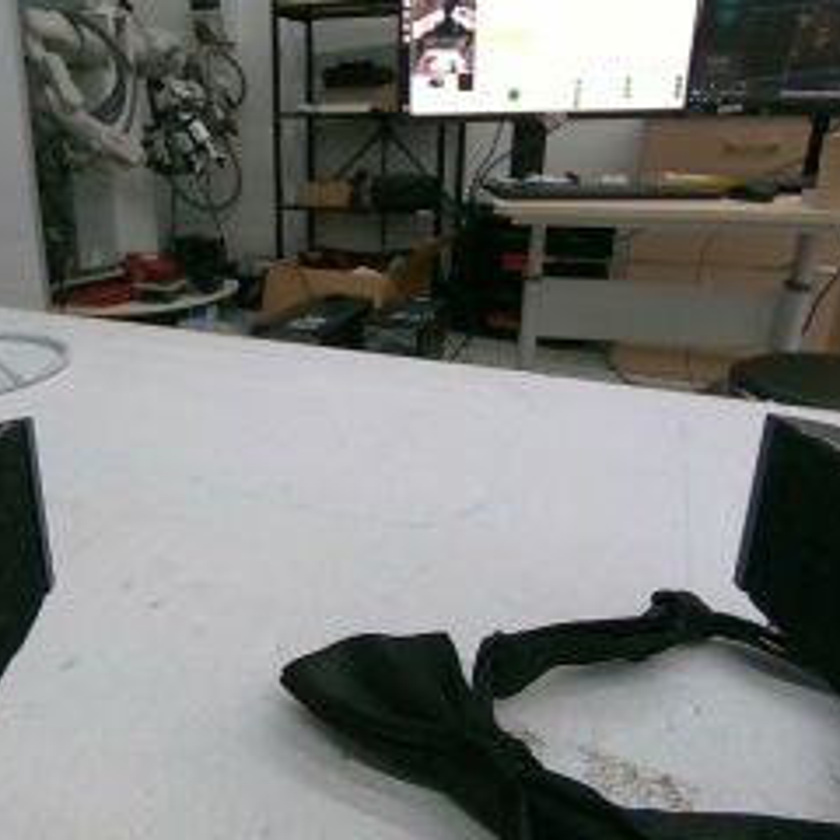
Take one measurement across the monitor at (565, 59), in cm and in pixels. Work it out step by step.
True span: about 58.2 cm
Endpoints: (404, 59), (687, 59)
Span in the image = 687 - 404 = 283 px
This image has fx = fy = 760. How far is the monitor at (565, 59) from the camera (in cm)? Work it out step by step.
Depth = focal length * true span / span in the image = 760 * 58.2 / 283 = 156.3 cm
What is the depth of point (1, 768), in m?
0.170
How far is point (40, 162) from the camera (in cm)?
274.4
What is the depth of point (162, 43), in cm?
298.4
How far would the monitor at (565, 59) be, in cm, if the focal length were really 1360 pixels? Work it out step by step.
Depth = focal length * true span / span in the image = 1360 * 58.2 / 283 = 279.7 cm
